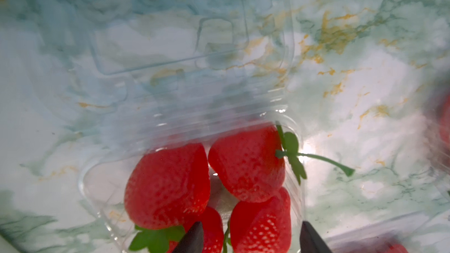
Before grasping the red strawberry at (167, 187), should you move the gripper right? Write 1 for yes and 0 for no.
0
